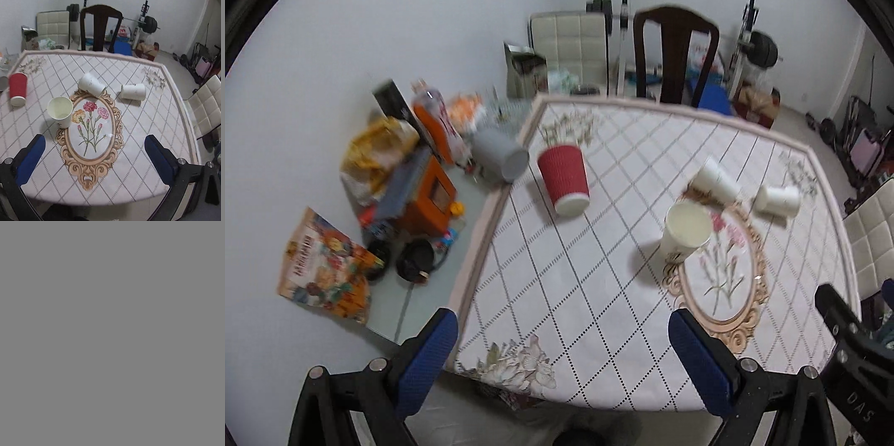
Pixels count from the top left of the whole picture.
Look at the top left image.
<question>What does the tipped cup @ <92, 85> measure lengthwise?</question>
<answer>9.5 centimetres or so.</answer>
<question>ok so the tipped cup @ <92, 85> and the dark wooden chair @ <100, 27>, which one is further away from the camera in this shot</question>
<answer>Probably the dark wooden chair.</answer>
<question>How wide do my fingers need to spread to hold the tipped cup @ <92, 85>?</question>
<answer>Close to 6.0 centimetres.</answer>
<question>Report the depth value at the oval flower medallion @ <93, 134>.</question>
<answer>Looks like 37.0 centimetres.</answer>
